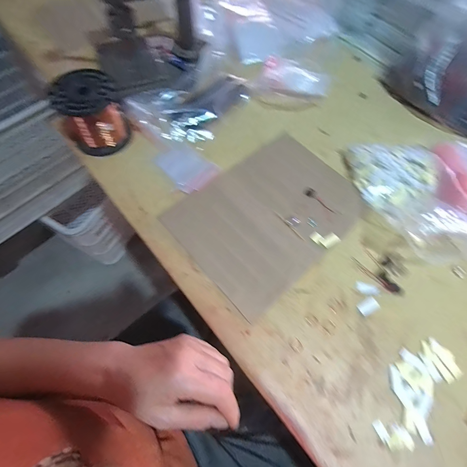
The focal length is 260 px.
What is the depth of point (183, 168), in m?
0.429
